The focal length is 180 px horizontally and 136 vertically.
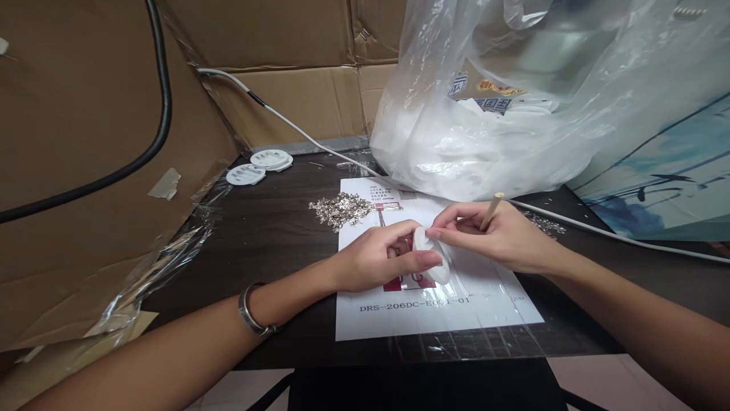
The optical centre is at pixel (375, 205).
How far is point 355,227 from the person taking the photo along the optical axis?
0.876 ft

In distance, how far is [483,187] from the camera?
253 millimetres

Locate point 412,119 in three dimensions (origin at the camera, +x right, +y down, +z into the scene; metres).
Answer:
(0.045, -0.138, 0.217)

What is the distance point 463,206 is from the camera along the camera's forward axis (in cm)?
17.5

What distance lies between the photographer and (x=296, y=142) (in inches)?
15.14

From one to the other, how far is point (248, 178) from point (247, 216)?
0.111 metres

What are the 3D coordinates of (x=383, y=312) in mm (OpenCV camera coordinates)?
(8, 152, 191)

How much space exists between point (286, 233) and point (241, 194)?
0.158m

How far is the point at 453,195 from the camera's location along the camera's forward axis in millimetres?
270

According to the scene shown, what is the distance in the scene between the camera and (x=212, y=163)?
1.086 ft

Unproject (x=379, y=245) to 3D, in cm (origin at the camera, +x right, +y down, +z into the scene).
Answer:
(0.4, 5.2, 17.2)

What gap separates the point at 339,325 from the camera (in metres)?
0.185

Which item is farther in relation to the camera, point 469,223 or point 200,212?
point 200,212

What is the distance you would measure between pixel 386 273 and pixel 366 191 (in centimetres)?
20.6

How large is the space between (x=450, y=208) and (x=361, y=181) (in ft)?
0.635

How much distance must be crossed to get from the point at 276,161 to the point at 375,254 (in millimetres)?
327

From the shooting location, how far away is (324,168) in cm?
36.8

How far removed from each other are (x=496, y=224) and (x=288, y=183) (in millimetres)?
341

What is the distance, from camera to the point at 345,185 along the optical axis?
0.331 meters
